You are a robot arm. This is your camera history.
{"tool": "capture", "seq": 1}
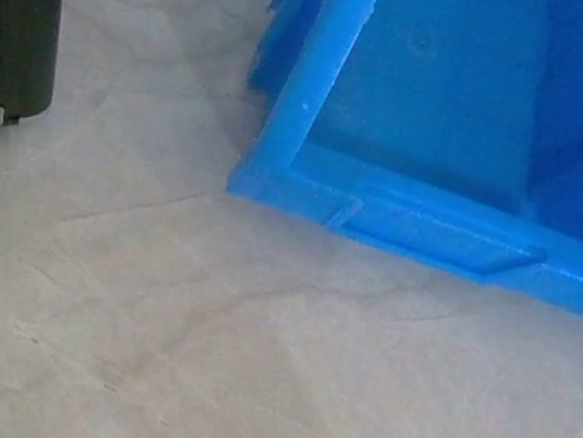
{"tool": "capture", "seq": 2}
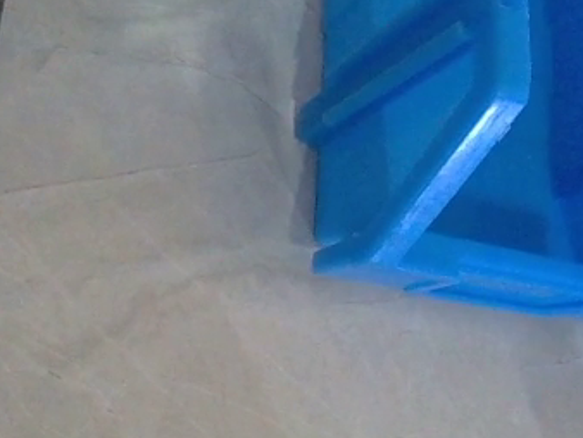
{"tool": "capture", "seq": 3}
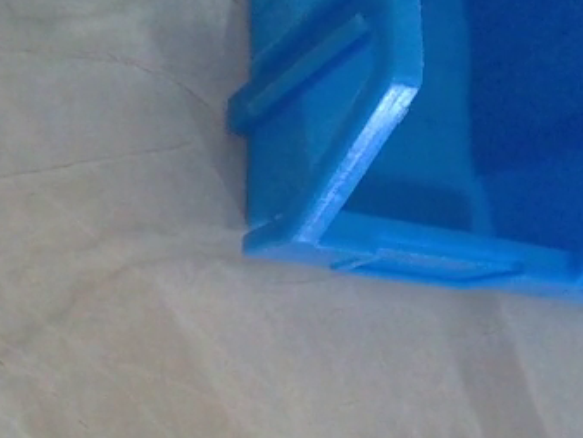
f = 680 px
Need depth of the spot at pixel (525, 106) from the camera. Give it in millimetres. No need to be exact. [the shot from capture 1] 346mm
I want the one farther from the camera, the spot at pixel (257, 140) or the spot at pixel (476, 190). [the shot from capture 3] the spot at pixel (476, 190)
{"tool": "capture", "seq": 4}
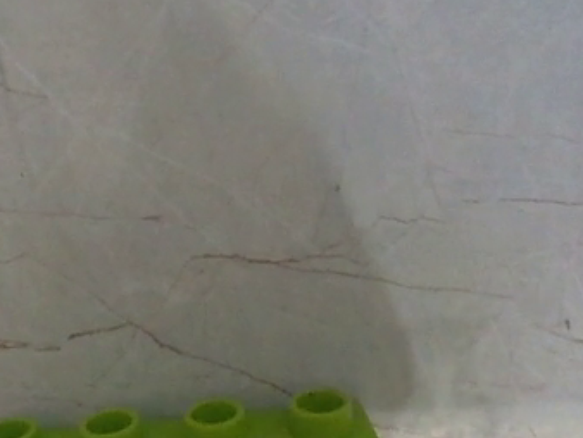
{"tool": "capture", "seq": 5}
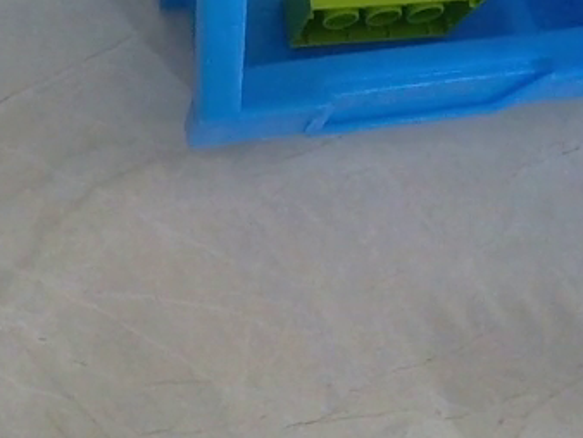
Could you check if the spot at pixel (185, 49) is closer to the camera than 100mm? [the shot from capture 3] no
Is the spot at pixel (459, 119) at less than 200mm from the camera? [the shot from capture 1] no
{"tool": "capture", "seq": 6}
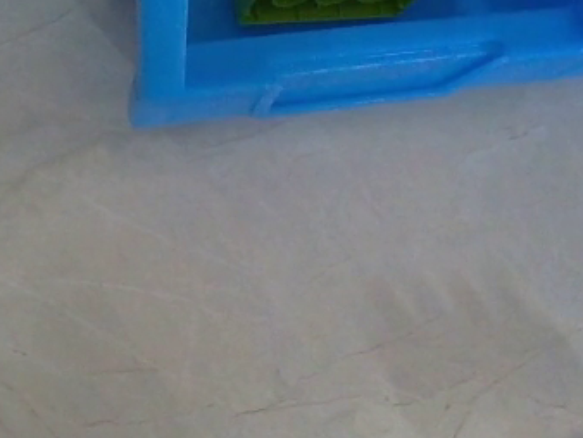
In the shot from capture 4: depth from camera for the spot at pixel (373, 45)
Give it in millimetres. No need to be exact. 98mm
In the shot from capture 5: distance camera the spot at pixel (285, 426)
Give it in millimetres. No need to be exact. 243mm
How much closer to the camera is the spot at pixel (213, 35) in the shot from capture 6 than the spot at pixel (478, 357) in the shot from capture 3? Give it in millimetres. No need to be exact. 91mm
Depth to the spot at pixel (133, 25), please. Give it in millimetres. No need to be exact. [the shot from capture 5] 254mm
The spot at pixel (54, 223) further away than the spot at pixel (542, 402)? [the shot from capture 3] no
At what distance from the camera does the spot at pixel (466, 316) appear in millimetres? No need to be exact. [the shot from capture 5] 268mm
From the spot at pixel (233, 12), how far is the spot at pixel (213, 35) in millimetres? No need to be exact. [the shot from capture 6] 12mm
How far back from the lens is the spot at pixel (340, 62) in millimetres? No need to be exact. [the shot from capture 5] 212mm
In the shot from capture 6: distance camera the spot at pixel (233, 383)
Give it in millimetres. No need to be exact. 238mm
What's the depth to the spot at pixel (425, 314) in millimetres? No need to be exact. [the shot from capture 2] 301mm
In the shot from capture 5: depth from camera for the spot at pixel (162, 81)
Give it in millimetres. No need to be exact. 254mm
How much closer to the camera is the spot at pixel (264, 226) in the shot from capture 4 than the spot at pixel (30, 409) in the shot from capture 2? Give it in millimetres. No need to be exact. 111mm
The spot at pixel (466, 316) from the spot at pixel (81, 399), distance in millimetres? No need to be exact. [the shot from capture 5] 147mm
